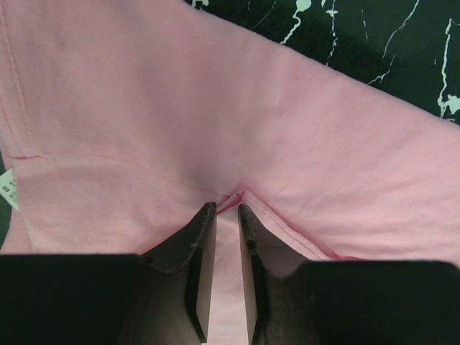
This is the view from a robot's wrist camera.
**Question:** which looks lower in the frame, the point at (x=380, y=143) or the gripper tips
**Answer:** the gripper tips

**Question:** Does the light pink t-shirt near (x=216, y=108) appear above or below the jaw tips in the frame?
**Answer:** above

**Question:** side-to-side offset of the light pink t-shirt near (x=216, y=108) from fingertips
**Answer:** 0.5 cm to the left

